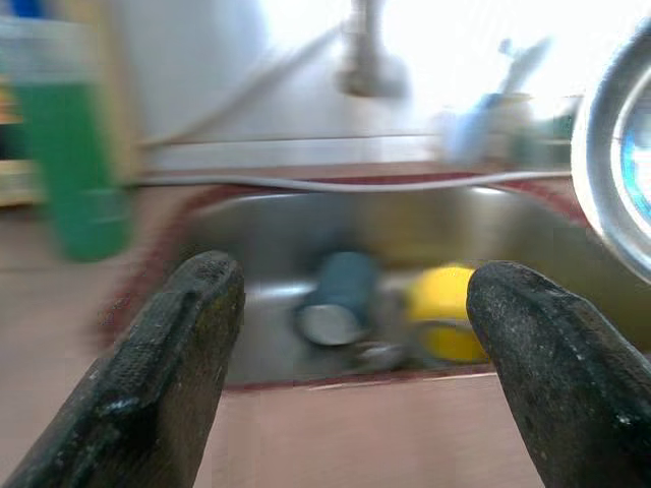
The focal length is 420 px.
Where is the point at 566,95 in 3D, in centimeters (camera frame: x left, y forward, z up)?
(-31.9, 55.0, 19.8)

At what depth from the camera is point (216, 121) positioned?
525 millimetres

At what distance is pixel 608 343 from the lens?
6.5 centimetres

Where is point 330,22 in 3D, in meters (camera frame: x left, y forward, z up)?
(-0.001, 0.490, 0.262)

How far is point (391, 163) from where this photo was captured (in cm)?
57.0

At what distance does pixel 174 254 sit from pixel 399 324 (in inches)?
10.37

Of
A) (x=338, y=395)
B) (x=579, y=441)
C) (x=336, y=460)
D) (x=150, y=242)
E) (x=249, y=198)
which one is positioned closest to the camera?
(x=579, y=441)

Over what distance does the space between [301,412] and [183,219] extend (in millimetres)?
287

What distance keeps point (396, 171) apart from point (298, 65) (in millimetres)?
181

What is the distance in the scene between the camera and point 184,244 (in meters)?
0.40

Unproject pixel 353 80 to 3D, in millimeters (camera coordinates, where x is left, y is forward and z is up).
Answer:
(-31, 521, 205)

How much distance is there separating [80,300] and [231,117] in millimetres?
325

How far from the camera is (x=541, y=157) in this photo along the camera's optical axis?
475 mm

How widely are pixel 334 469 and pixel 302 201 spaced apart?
0.36 metres

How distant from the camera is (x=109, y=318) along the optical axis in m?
0.25

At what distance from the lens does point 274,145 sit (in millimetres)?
547

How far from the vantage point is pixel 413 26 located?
50.3cm

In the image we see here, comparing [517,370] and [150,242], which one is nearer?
[517,370]

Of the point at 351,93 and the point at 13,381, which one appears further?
the point at 351,93

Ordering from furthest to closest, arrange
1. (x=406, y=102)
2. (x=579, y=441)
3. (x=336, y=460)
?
(x=406, y=102) → (x=336, y=460) → (x=579, y=441)

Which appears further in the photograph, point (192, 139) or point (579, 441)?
point (192, 139)

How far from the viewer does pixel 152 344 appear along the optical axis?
2.51 inches
